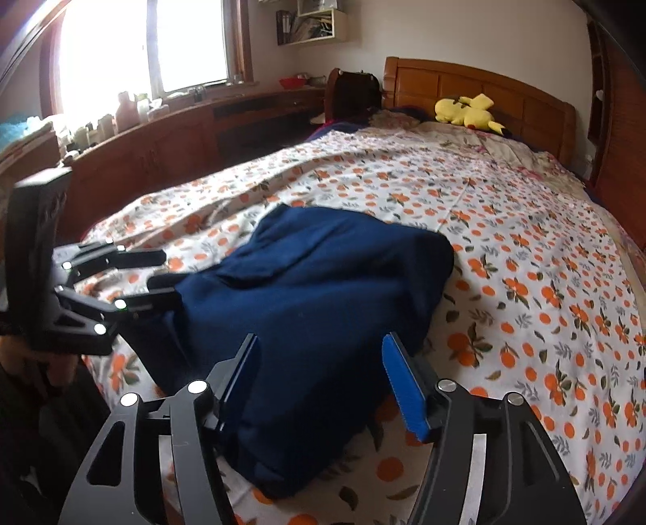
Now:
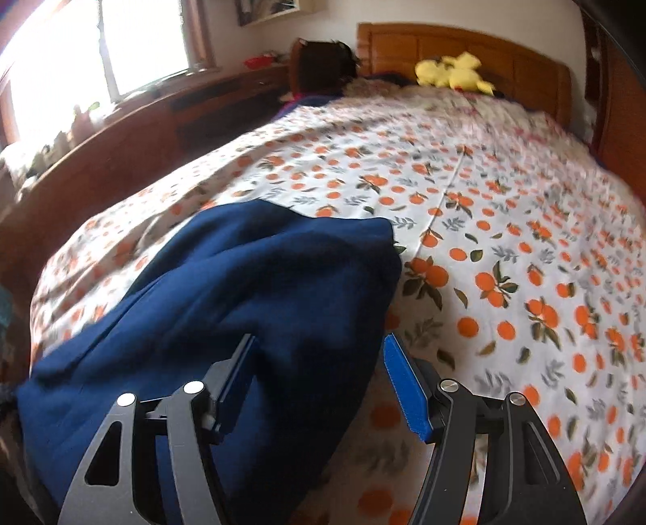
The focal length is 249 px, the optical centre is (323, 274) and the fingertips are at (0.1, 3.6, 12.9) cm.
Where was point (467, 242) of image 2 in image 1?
[463, 241]
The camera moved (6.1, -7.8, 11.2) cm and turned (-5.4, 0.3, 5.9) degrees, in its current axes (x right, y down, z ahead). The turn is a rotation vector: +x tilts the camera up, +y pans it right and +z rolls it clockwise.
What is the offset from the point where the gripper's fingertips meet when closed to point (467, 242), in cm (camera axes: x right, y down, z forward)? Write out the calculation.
In image 1: (463, 241)
Lens distortion: too large to triangulate
Depth: about 25.6 cm
Right of the camera: about 17.0 cm
Down from the camera: about -3.8 cm
Offset = (right, down, depth) - fingertips = (17.0, -3.8, 25.6) - (0.1, 3.6, 12.9) = (16.9, -7.4, 12.7) cm
Would the fingertips close on that exact spot? no
